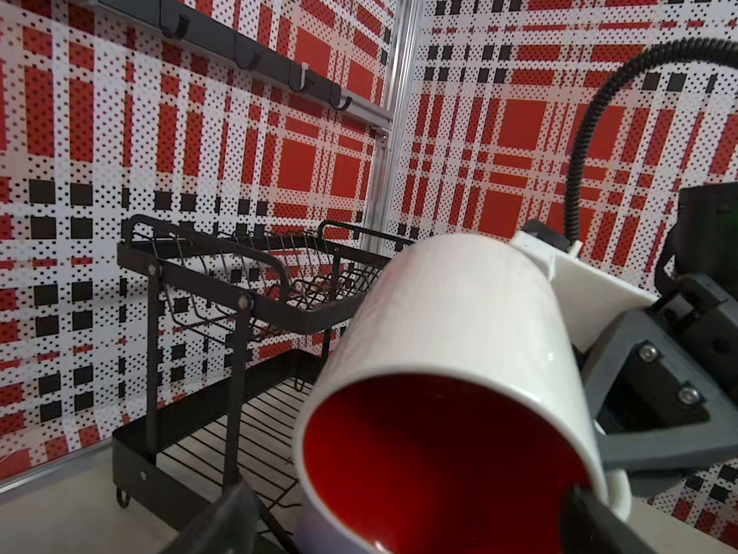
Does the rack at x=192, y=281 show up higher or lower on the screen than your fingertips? Higher.
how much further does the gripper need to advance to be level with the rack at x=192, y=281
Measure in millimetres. 201 mm.
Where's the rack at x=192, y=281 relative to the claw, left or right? Left.
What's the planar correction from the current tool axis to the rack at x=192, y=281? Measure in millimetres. Left: 167 mm, then down: 33 mm.
